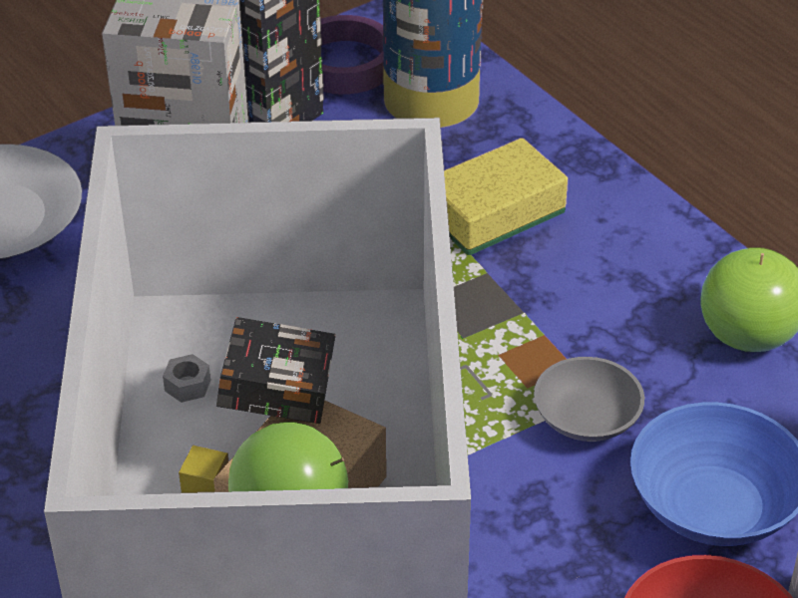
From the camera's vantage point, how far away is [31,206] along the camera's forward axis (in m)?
1.58

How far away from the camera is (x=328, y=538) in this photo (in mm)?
1141

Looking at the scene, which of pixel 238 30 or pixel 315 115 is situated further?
pixel 315 115

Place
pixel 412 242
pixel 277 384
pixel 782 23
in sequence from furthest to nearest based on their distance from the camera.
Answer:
pixel 782 23, pixel 412 242, pixel 277 384

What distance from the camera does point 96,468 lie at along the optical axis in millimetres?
1258

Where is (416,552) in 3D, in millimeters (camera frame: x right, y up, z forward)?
(11, -160, 1153)

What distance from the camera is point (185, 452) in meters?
1.37

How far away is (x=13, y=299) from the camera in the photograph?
1.50 meters

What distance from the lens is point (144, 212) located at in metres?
1.44

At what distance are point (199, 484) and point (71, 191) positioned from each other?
36.2cm

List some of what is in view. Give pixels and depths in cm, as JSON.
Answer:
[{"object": "nut", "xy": [187, 370], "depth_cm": 142.5}]

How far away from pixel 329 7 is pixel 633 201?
4.528 feet

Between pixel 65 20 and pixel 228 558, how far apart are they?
1.85 m

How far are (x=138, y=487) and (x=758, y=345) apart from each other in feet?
1.60

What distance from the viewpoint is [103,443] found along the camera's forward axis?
1295mm

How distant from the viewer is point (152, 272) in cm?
147.9

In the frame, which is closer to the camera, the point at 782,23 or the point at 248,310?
the point at 248,310

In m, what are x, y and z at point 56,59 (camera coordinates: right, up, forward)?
(-0.520, 0.364, 2.779)
